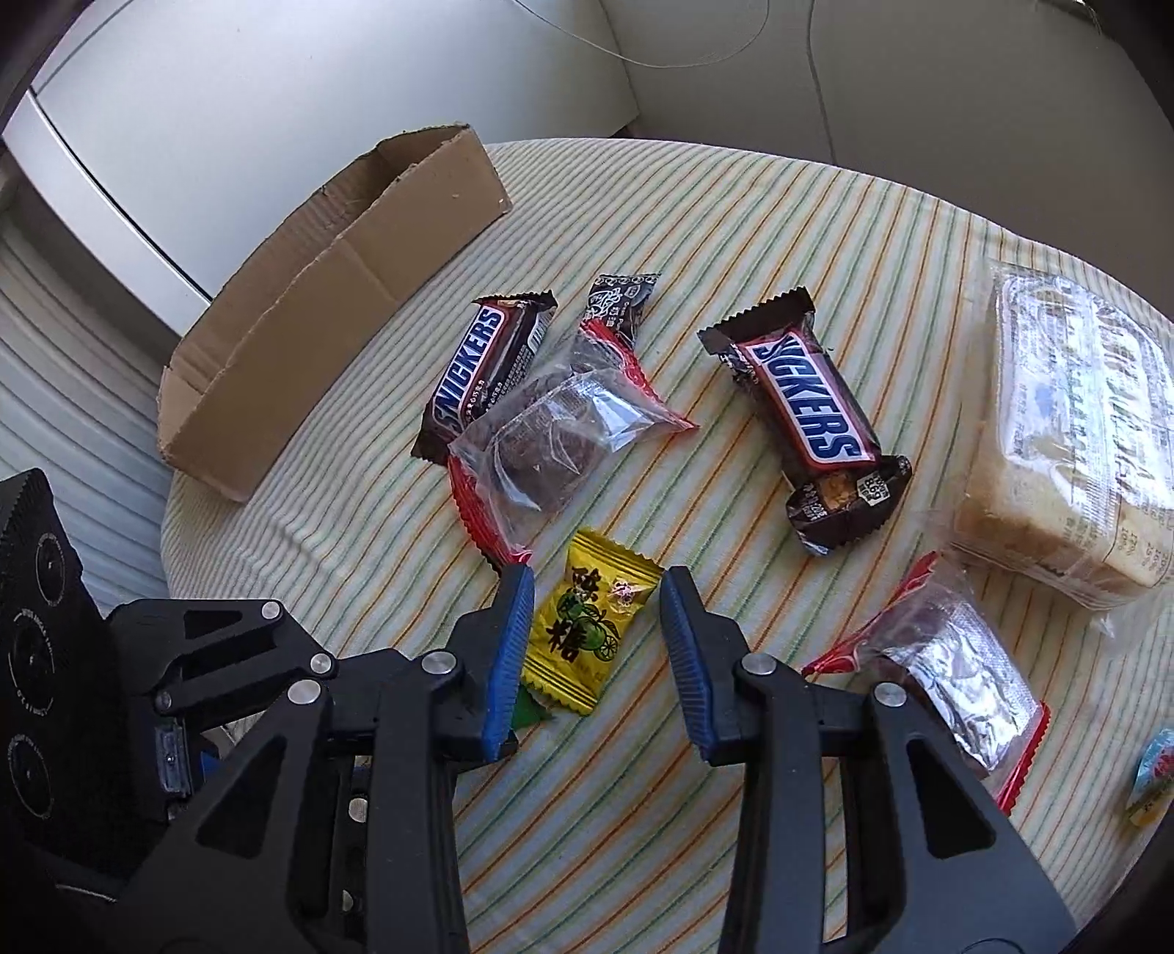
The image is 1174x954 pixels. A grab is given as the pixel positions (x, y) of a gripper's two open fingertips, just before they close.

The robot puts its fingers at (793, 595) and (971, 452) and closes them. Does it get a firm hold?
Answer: No

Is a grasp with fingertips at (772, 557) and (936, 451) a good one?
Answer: No

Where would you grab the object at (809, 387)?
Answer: [[732, 443], [869, 390]]

